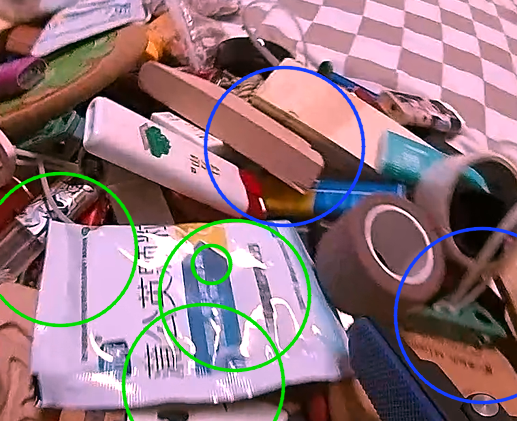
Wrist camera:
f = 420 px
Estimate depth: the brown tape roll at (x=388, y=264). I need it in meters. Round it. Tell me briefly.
The distance between the lens and the brown tape roll at (x=388, y=264) is 0.13 m.
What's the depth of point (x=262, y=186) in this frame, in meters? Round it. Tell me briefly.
Point (x=262, y=186) lies at roughly 0.18 m from the camera.
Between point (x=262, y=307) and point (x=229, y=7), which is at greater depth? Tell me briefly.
Of point (x=262, y=307) and point (x=229, y=7), the more remote from the camera is point (x=229, y=7).
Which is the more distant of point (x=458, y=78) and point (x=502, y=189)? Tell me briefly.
Comparing how far point (x=458, y=78) and point (x=502, y=189) are from the camera, the farther is point (x=458, y=78).
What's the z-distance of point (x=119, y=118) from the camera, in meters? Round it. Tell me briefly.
Along the camera's viewing axis, point (x=119, y=118) is 0.13 m out.
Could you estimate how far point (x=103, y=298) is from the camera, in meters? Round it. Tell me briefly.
From the lens, point (x=103, y=298) is about 0.12 m away.
